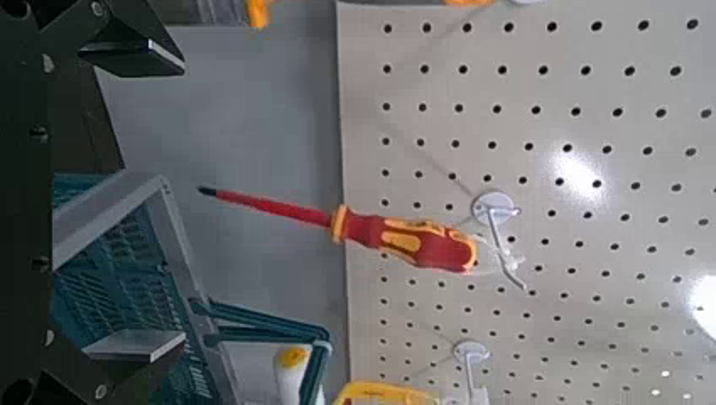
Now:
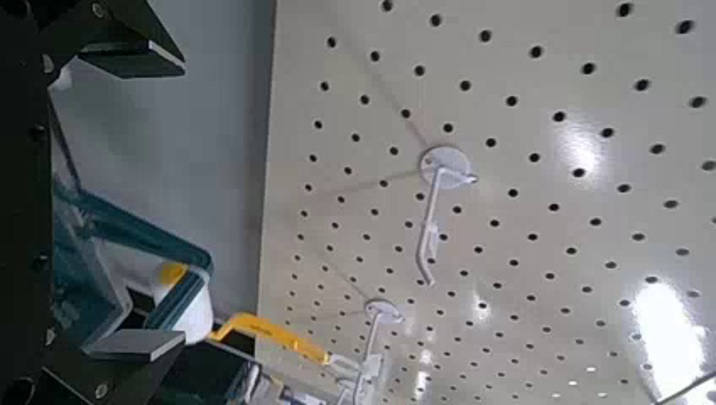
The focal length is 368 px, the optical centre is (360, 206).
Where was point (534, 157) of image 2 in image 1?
[559, 182]
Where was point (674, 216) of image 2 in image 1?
[683, 196]
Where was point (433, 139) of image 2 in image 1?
[477, 189]
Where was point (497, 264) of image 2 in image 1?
[558, 276]
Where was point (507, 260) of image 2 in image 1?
[565, 270]
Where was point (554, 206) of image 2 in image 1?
[588, 214]
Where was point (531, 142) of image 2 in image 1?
[553, 171]
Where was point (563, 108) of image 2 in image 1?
[568, 142]
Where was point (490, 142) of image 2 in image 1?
[522, 180]
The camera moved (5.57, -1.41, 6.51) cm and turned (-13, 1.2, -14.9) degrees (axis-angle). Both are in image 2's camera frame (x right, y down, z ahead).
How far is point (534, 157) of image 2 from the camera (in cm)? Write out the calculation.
Same point in image 1: (559, 182)
Lens distortion: small
With the camera's turn undone = (559, 182) rotated by (13, -1.2, 14.9) degrees = (564, 150)
Shift in x = 564 - 534 = 30 px
Pixels from centre = 564 - 360 = 204 px
Depth = (focal length * move right - pixels from centre * move ahead) / shift = (368 * 5.57 - 204 * 6.51) / 30 = (2049.76 - 1328.04) / 30 = 721.72 / 30 = 24.1 cm
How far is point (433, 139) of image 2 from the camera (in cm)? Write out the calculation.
Same point in image 1: (477, 189)
Lens distortion: small
With the camera's turn undone = (477, 189) rotated by (13, -1.2, 14.9) degrees = (483, 135)
Shift in x = 483 - 433 = 50 px
Pixels from centre = 483 - 360 = 123 px
Depth = (focal length * move right - pixels from centre * move ahead) / shift = (368 * 5.57 - 123 * 6.51) / 50 = (2049.76 - 800.73) / 50 = 1249.03 / 50 = 25.0 cm
